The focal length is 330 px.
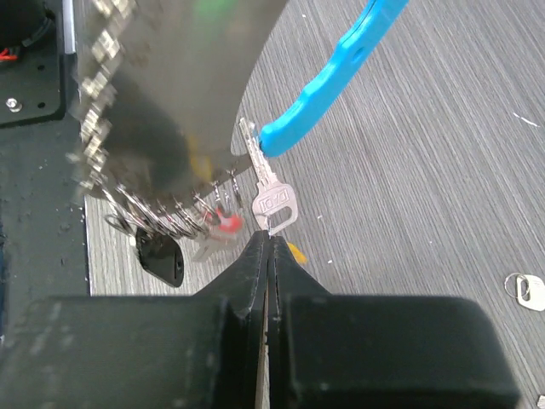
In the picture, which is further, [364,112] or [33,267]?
[364,112]

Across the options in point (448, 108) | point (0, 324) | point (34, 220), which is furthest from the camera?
point (448, 108)

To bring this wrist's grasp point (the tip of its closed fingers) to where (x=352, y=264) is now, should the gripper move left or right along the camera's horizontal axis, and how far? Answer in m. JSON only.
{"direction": "right", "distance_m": 0.061}

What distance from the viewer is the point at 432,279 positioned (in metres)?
0.240

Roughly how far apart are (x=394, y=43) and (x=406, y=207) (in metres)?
0.163

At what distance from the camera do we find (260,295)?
82 mm

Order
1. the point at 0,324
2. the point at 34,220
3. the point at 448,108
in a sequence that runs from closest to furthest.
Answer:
the point at 0,324, the point at 34,220, the point at 448,108

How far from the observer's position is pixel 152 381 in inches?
1.16

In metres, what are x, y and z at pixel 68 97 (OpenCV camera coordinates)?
(-0.178, -0.093, 0.287)

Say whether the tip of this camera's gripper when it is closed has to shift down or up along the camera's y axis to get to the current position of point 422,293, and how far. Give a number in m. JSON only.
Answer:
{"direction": "down", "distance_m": 0.046}

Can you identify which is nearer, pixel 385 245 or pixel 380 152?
pixel 385 245

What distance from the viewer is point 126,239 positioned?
24.7 centimetres

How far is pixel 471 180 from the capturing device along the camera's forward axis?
0.267 meters

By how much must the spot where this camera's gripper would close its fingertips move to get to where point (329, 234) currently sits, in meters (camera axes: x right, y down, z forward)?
(0.045, 0.005, 0.101)

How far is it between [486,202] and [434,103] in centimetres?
9.6

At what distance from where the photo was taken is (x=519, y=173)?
269 millimetres

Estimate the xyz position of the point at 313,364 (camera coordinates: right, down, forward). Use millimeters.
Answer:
(4, 15, 30)

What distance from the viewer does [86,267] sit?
241 millimetres

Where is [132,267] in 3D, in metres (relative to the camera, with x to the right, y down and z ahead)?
(-0.103, 0.046, 0.241)

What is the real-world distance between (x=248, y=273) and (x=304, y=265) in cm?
15.0

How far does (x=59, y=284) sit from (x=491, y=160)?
34.8 cm

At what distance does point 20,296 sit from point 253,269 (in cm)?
22.2

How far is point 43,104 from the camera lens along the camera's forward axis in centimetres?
27.8

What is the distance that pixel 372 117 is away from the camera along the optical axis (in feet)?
0.936

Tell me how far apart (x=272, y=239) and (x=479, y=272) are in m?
0.189

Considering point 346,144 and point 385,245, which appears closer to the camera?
point 385,245

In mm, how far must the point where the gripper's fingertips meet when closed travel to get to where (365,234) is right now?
124
